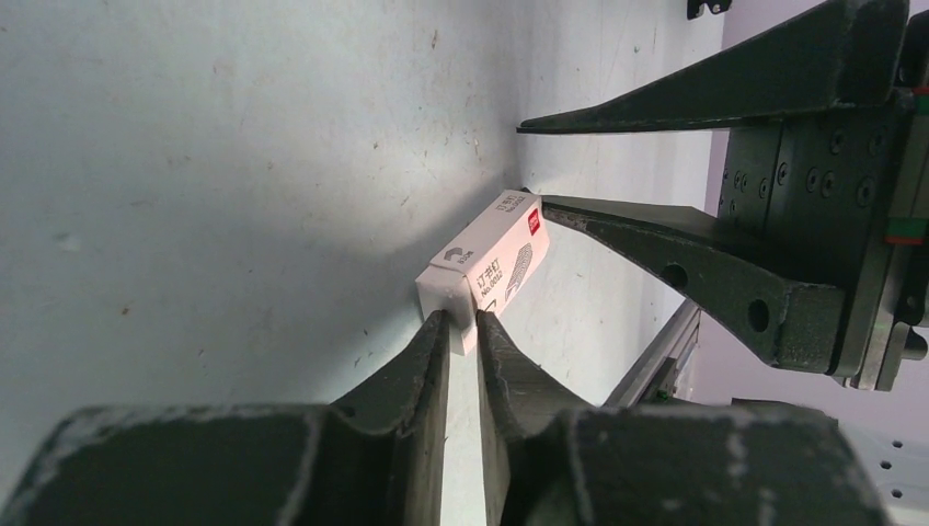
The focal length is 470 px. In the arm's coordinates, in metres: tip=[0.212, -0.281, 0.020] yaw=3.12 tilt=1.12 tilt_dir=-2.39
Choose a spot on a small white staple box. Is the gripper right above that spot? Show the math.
Small white staple box: at (472, 278)
Going straight down, the gripper lands at: (422, 312)
Error right in the image: about 0.002 m
Error up in the image: about 0.014 m
Image right, in the arm's axes = (cos(yaw), sin(yaw)) = (cos(3.12), sin(3.12)) = (-1.000, 0.022)
Image up, in the arm's axes = (-sin(yaw), cos(yaw)) = (-0.022, -1.000)
Move = error right * image right + error up * image up = 0.002 * (-1.000, 0.022) + 0.014 * (-0.022, -1.000) = (-0.002, -0.014) m
New position = tip + move = (0.212, -0.281) + (-0.002, -0.014) = (0.210, -0.295) m
Distance to move = sqrt((-0.002)^2 + (-0.014)^2) = 0.014 m
Lined up (within 0.02 m)? 0.014 < 0.02, so yes
